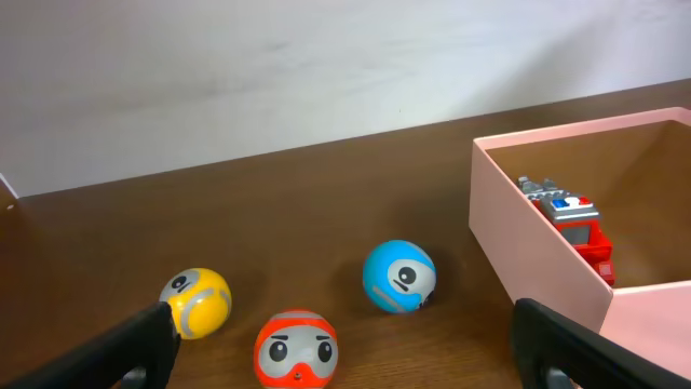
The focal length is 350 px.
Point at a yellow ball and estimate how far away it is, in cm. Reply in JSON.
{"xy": [195, 293], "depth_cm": 27.6}
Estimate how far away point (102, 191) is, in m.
0.585
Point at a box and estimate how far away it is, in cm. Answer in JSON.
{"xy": [615, 158], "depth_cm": 33.2}
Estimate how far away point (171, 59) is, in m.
0.528
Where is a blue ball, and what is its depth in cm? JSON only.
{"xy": [400, 275], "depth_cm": 26.3}
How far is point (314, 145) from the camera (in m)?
0.612
